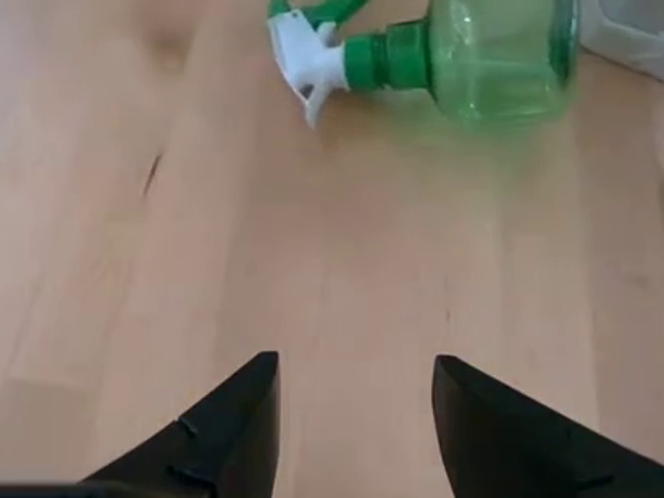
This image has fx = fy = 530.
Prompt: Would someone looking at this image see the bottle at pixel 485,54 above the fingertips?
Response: yes

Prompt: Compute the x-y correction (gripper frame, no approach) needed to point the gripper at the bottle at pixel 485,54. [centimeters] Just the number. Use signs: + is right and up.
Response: [7.5, 7.4]

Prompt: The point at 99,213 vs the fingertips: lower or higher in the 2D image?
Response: higher

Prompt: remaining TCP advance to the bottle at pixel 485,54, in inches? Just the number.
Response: 7.3

